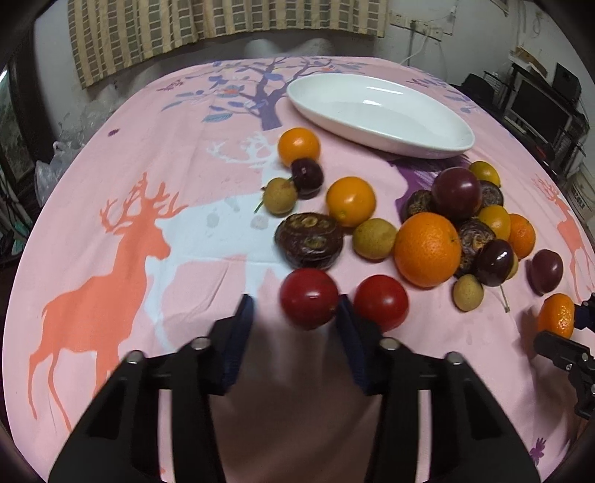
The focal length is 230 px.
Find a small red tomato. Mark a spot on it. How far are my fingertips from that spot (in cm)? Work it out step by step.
Where the fingertips would meet: at (293, 304), depth: about 13.1 cm
Small red tomato: at (308, 294), depth: about 10.5 cm
Ahead = object depth - fingertip depth = 10.5 - 13.1 = -2.6 cm
Right of the fingertips: about 0.7 cm
Down from the fingertips: about -1.1 cm
Total distance = sqrt(ahead^2 + right^2 + down^2) = sqrt((-2.6)^2 + 0.7^2 + (-1.1)^2) = 2.9 cm
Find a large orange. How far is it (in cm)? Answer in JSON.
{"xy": [426, 243], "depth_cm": 11.0}
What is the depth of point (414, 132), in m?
0.24
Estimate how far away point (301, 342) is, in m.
0.11
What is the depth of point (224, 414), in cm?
8.9
